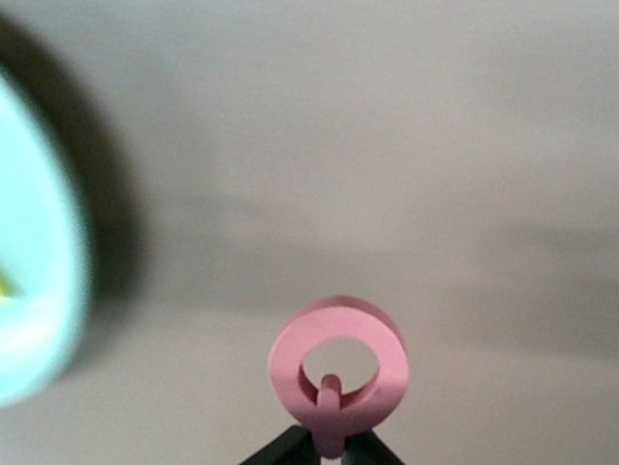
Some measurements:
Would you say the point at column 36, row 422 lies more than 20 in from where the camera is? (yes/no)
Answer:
No
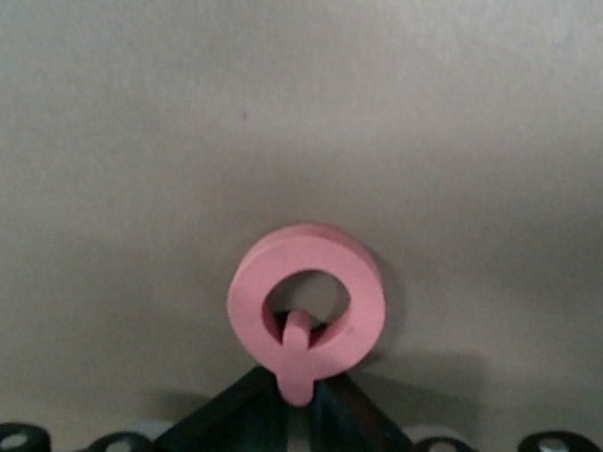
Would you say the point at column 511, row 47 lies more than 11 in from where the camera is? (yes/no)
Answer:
No
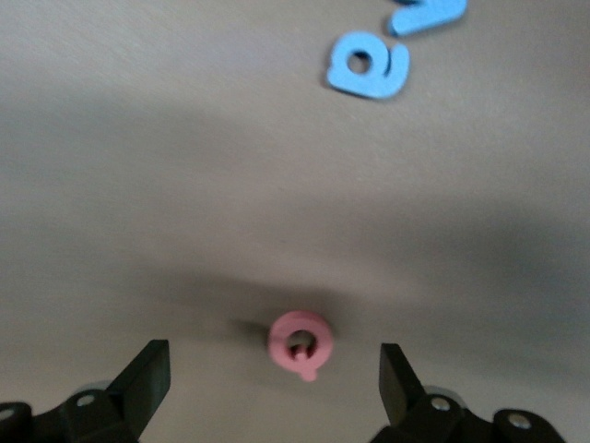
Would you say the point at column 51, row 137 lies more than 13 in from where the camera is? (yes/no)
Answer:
No
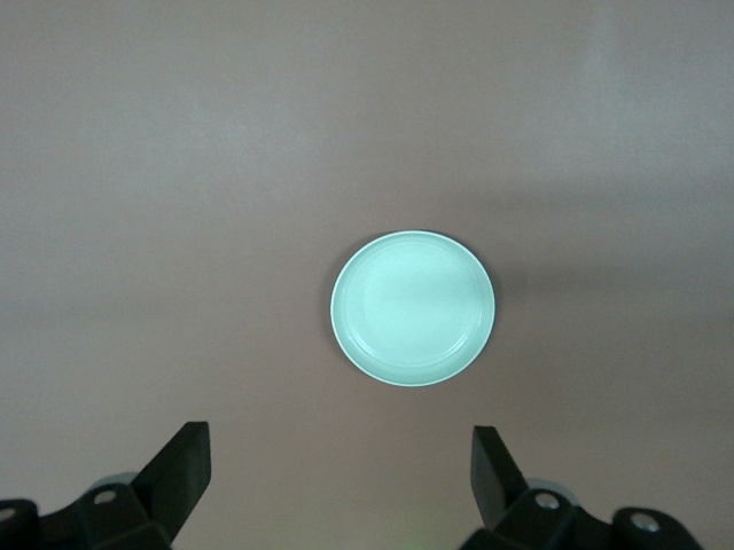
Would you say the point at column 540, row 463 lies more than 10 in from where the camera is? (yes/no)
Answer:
Yes
